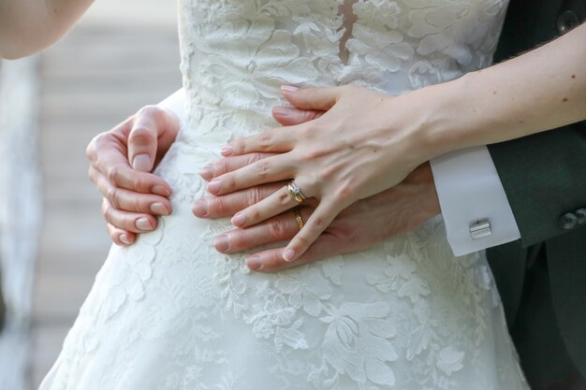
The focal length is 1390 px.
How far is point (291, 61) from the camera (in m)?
0.95
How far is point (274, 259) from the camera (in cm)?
92.9
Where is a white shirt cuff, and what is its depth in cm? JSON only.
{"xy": [473, 200], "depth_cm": 92.7}
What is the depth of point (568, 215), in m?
0.92
